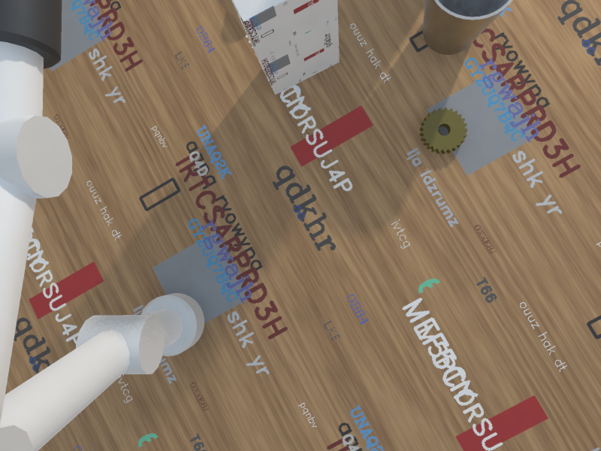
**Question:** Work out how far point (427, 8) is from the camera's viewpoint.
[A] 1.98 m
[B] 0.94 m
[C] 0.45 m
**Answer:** C

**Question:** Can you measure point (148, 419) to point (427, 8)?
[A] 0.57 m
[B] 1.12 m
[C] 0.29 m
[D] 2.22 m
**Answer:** A

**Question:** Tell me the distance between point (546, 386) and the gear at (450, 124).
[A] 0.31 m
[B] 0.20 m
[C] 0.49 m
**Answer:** A

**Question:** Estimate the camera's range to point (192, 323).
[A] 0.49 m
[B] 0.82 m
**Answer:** A

